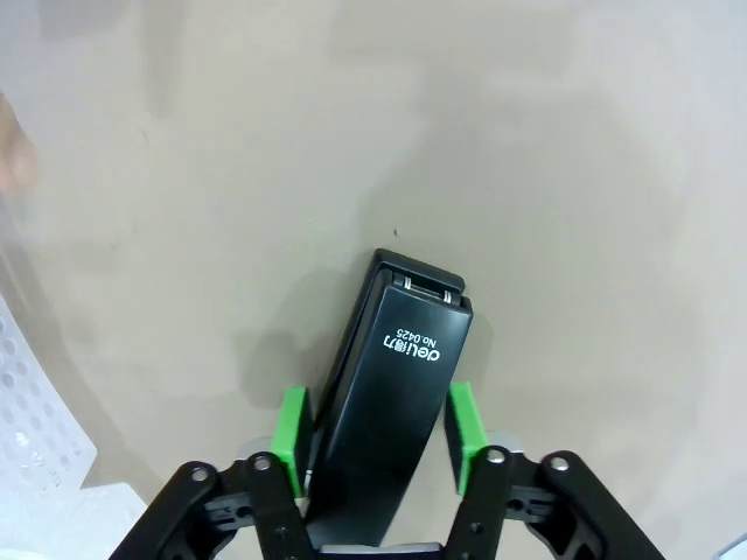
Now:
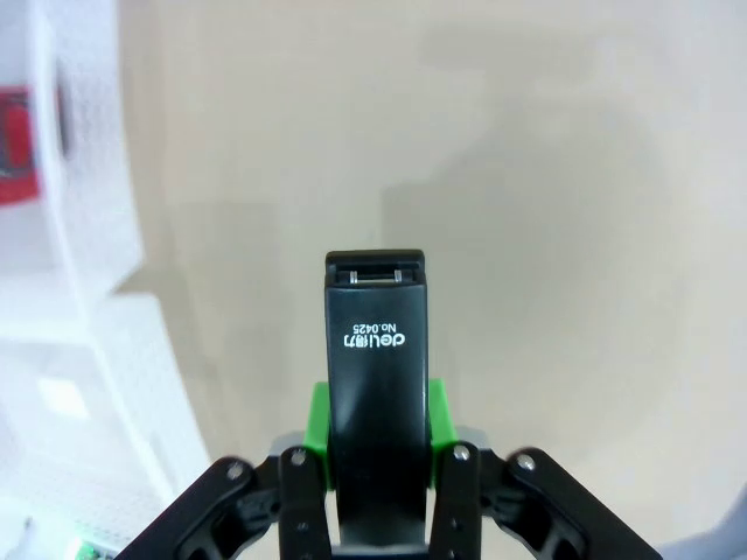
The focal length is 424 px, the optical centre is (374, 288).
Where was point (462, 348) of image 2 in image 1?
hidden
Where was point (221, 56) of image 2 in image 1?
[63, 216]
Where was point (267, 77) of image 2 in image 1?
[117, 224]
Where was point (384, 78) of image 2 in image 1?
[248, 171]
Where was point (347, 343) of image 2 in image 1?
moved
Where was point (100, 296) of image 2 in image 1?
[62, 520]
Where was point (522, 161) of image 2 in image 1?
[479, 208]
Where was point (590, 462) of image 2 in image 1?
[671, 492]
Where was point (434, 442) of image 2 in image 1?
on the gripper
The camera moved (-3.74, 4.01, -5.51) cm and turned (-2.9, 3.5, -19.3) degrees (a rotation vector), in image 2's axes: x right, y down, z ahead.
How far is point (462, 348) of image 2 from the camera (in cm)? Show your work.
Match in image 1: hidden, so can't triangulate
Depth ~ 23.5 cm
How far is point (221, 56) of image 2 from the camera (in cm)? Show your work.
Match in image 1: (63, 216)
Lens distortion: too large to triangulate
Depth ~ 18.0 cm
